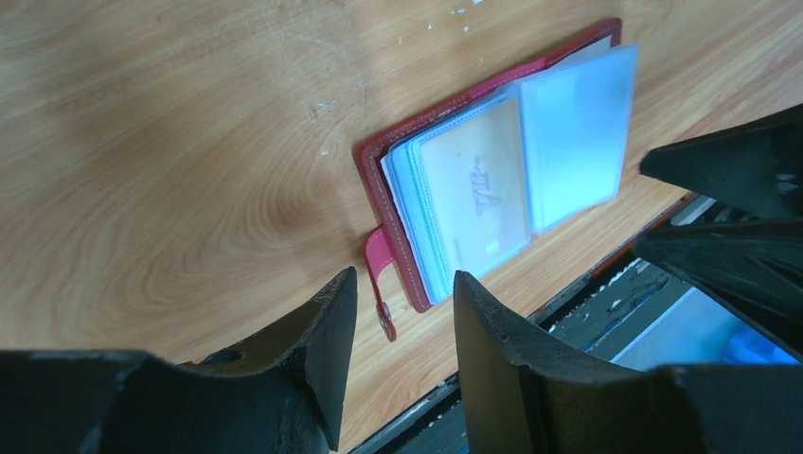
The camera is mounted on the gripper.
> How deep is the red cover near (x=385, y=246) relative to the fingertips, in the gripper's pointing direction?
0.036 m more.
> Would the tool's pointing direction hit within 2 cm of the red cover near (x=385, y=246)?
nope
